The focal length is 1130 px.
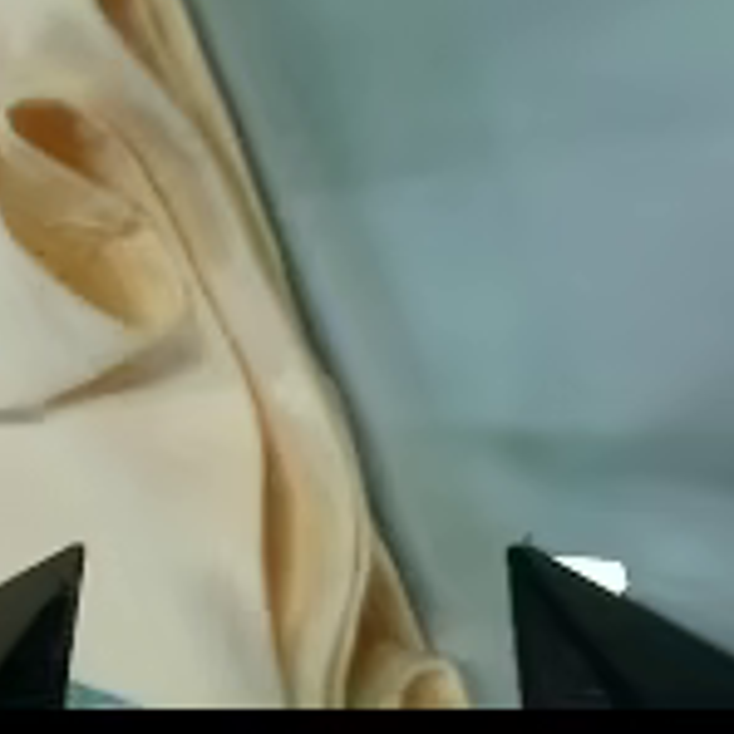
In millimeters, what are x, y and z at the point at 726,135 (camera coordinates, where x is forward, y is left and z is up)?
(146, -45, 29)

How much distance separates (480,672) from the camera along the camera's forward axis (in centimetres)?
23.0

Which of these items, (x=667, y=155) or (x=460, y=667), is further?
(x=460, y=667)

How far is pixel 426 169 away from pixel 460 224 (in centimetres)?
1.0

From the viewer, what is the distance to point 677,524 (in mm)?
182

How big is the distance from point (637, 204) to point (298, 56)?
60 mm

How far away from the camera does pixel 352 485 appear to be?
0.21 meters

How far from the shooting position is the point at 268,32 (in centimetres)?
18.2

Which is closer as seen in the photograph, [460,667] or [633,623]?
[633,623]

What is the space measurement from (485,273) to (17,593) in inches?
3.43

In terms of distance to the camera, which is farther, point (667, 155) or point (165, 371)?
point (165, 371)

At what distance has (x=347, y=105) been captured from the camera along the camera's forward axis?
7.07 inches

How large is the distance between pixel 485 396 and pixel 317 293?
1.45 inches

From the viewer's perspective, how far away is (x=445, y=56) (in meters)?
0.17

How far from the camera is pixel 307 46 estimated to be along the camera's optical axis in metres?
0.18

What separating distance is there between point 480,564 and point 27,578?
8.4 cm

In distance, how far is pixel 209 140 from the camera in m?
0.20

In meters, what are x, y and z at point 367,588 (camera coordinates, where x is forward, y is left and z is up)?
(0.218, 0.000, -0.043)

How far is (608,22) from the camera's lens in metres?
0.15

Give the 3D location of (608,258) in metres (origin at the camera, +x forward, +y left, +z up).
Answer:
(0.165, -0.035, 0.016)

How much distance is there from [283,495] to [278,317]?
3.7 centimetres
